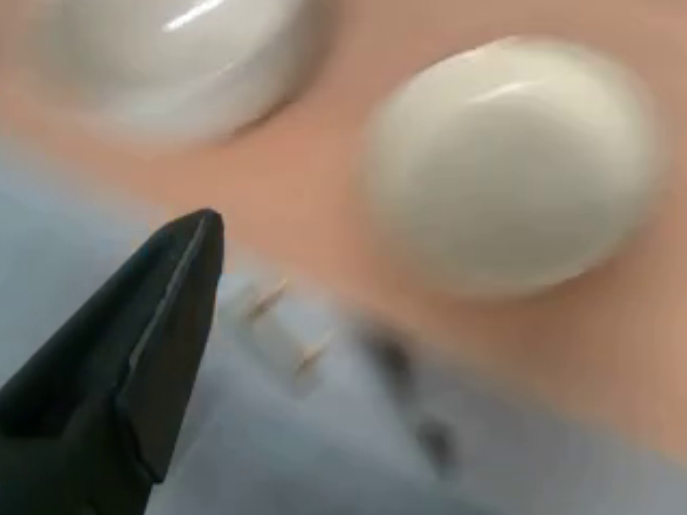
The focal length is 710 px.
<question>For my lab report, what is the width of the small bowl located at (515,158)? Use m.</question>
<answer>0.144 metres</answer>
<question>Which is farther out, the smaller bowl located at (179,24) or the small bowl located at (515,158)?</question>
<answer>the smaller bowl</answer>
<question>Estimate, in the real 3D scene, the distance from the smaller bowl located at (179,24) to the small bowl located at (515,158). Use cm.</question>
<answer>22.6 centimetres</answer>
